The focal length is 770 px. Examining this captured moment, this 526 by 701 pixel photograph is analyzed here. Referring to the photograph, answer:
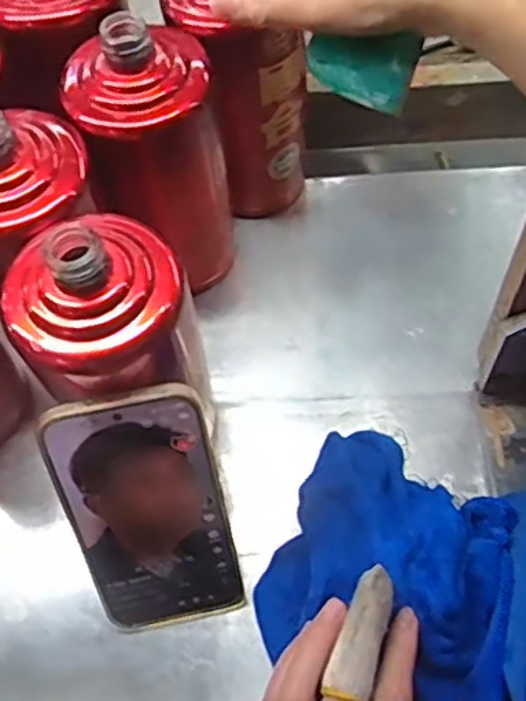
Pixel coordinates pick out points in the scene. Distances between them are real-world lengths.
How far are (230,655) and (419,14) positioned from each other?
1.159ft

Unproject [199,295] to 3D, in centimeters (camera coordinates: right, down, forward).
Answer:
(-4.6, -4.0, 56.2)

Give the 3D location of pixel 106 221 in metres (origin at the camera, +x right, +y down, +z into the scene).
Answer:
(-0.074, -0.061, 0.361)

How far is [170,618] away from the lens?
0.439 m

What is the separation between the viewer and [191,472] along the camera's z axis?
381mm

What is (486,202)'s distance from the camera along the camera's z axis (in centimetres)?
56.9

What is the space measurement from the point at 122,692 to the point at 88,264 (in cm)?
24.4

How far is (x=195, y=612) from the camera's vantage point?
438 millimetres

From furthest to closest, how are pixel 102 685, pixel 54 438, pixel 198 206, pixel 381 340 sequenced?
pixel 381 340, pixel 198 206, pixel 102 685, pixel 54 438

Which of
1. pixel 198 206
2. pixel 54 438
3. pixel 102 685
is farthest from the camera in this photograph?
pixel 198 206

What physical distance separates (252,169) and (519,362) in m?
0.219

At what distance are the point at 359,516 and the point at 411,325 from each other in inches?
5.96

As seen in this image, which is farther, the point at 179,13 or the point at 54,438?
the point at 179,13

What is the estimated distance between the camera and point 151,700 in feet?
1.385

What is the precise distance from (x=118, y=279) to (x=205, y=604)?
0.653 ft

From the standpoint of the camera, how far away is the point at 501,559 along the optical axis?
1.359 feet

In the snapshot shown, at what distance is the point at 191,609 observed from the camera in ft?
1.427

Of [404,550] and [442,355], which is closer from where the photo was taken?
[404,550]

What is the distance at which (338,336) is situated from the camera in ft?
1.752

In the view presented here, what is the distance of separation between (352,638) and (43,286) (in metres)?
0.215

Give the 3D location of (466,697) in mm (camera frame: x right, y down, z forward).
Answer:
(105, 179, 396)

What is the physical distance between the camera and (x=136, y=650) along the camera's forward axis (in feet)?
1.436

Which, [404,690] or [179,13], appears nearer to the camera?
[404,690]
